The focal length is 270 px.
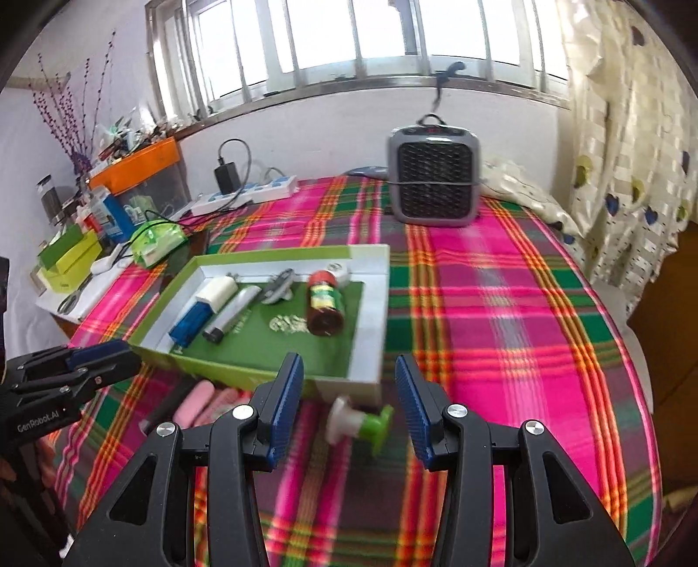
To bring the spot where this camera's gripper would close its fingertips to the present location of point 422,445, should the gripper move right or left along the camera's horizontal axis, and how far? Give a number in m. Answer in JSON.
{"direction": "right", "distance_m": 0.022}

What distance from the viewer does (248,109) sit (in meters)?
0.500

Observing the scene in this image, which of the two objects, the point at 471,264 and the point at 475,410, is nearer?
the point at 475,410

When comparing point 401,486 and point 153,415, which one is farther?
point 153,415

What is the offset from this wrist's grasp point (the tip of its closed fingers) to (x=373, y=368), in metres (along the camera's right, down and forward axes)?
(0.018, 0.019, 0.061)

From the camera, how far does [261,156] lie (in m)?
0.572

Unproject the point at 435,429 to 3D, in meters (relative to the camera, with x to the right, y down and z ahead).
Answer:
(0.027, 0.042, 0.071)

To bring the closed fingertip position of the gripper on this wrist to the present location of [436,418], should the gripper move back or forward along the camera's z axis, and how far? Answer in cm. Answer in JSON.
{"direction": "back", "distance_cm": 5.6}

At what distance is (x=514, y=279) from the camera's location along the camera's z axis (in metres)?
0.239

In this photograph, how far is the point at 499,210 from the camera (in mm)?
359

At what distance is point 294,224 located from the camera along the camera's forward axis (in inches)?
15.03

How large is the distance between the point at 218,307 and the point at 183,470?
0.223 m

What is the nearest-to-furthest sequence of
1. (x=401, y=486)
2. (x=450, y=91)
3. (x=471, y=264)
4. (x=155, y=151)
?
1. (x=401, y=486)
2. (x=471, y=264)
3. (x=450, y=91)
4. (x=155, y=151)

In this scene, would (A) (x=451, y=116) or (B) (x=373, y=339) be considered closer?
(B) (x=373, y=339)

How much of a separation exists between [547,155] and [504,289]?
471 mm

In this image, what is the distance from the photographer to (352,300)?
0.247m

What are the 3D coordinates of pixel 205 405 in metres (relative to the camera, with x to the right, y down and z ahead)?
(-0.102, 0.081, 0.161)

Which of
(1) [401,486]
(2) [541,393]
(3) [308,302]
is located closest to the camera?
(1) [401,486]

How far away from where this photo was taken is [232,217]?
0.471 metres

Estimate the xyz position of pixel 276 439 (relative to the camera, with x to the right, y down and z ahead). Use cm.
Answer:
(-2.1, 4.5, 7.1)

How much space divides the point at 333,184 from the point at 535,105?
0.496 metres

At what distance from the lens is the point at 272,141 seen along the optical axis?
21.48 inches

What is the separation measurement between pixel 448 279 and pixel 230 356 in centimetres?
21.7

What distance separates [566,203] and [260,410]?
0.725 metres

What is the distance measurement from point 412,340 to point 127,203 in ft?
2.482

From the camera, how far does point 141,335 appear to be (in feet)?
0.695

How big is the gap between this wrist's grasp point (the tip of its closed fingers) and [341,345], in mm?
82
